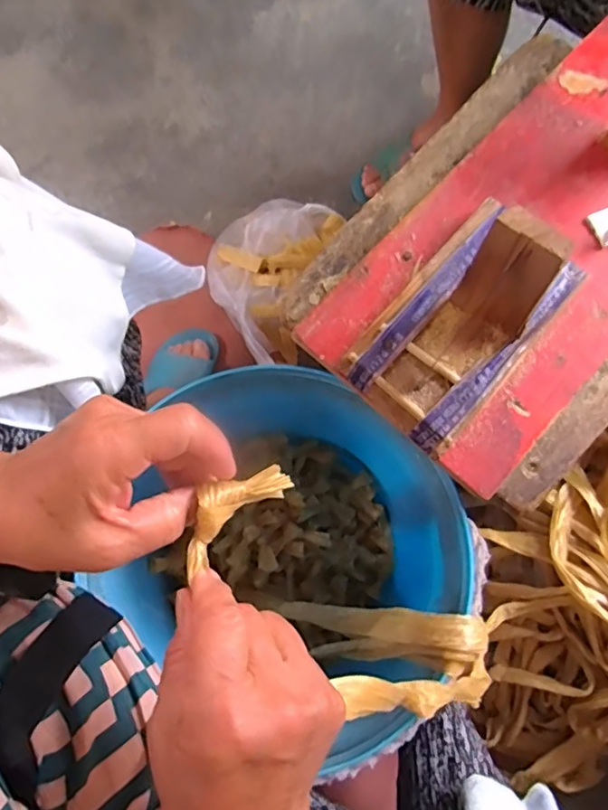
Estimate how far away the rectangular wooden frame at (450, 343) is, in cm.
31.9
